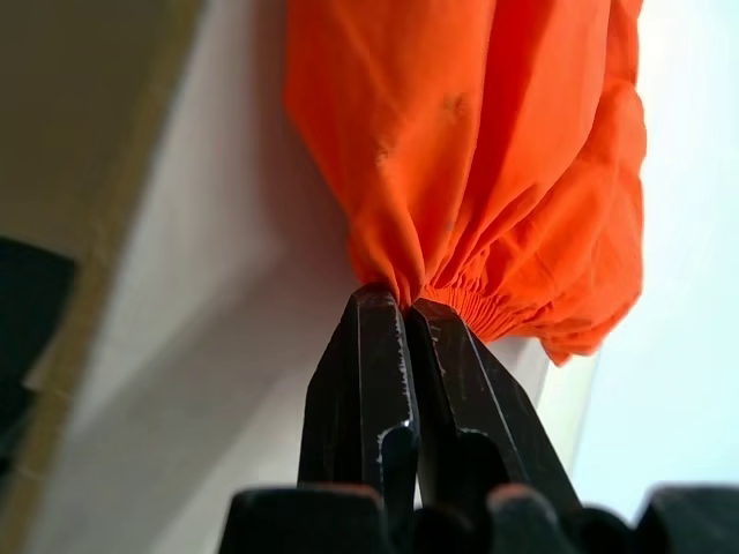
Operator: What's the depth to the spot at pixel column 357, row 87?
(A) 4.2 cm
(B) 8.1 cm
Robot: B
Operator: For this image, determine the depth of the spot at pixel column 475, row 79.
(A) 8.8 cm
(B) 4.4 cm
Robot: A
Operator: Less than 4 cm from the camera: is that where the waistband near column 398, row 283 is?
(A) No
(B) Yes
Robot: A
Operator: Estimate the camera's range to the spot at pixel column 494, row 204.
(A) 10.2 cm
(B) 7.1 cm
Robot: A
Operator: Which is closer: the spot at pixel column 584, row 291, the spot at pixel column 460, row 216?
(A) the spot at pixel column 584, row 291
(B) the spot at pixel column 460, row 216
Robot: B
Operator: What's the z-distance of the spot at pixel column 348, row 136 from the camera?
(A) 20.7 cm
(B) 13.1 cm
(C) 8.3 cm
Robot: C
